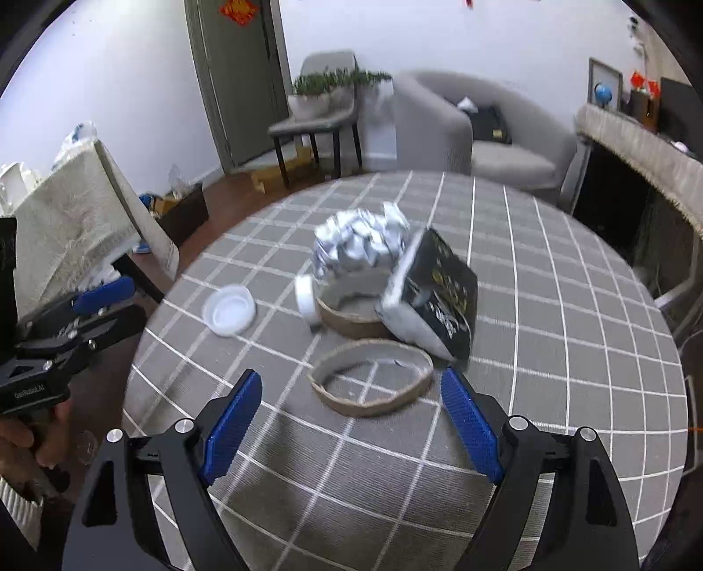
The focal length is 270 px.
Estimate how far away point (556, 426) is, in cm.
10.4
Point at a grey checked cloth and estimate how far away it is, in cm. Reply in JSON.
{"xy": [548, 280], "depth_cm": 17.6}
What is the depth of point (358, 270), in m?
0.166
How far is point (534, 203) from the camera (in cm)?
25.8
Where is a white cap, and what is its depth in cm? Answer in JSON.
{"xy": [306, 296], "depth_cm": 15.2}
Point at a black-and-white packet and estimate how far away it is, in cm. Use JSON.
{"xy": [432, 298], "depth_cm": 13.1}
